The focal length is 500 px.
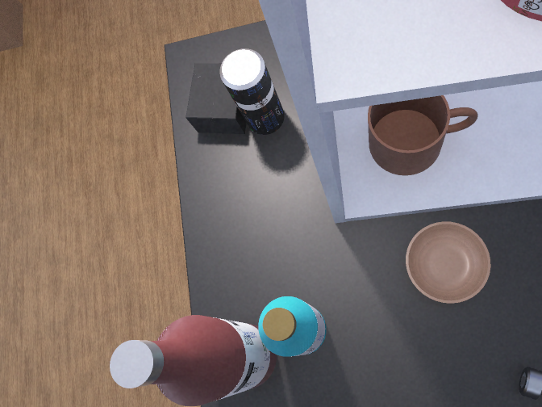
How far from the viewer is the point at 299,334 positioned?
48.4cm

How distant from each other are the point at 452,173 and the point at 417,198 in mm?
54

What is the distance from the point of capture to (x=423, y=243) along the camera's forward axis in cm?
60.0

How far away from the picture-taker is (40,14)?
2.062 meters

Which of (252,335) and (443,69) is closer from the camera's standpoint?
(443,69)

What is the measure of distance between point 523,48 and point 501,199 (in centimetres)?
31.7

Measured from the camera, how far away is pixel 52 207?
5.928 ft

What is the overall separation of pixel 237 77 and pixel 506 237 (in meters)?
0.370

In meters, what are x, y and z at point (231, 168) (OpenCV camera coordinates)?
(-0.053, -0.048, 0.688)

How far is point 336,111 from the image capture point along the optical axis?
664 millimetres

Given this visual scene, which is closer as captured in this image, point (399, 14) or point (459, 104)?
point (399, 14)

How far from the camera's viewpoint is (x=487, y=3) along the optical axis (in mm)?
323

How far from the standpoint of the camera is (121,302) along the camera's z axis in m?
1.657

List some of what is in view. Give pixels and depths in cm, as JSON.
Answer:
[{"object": "mug", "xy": [412, 132], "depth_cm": 63.0}, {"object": "bottle", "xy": [196, 360], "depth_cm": 39.5}, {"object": "box", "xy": [212, 102], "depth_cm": 66.4}]

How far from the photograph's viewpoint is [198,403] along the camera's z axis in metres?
0.424

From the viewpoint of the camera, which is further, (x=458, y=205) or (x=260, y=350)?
(x=458, y=205)

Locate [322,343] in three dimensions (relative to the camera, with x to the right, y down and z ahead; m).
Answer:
(0.062, 0.168, 0.599)

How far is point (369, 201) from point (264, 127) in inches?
6.69
